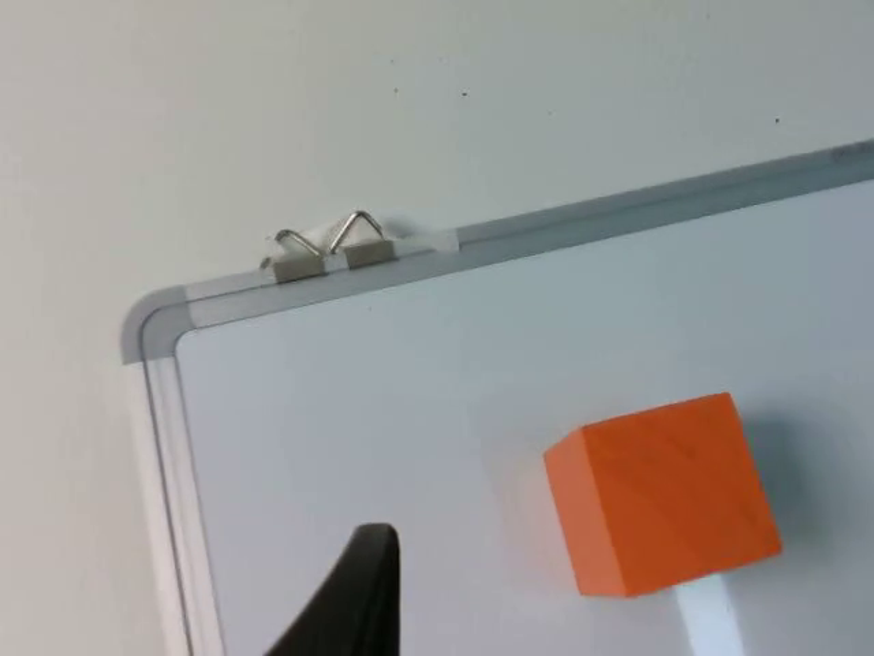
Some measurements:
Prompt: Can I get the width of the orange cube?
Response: 7.0cm

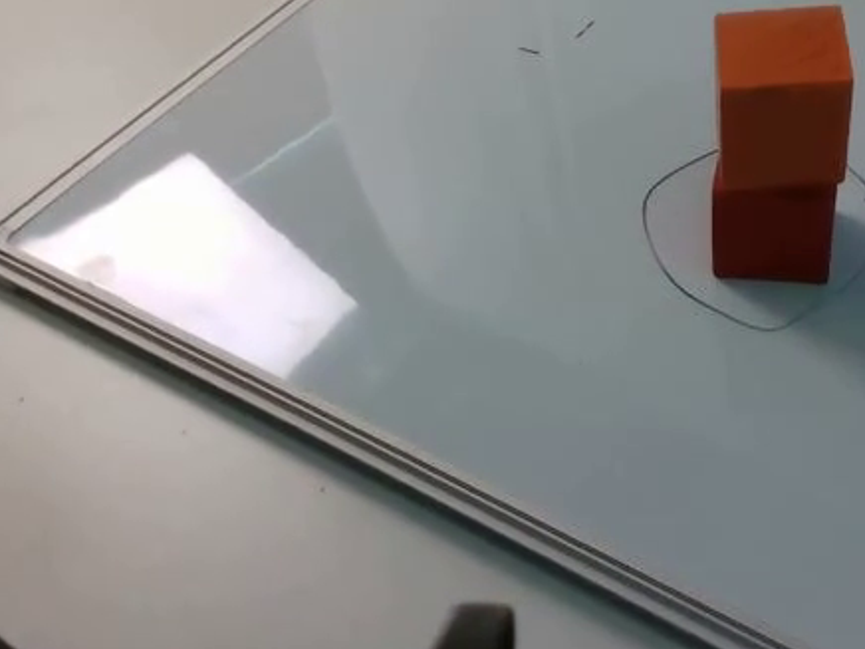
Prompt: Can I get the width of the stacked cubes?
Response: 4.9cm

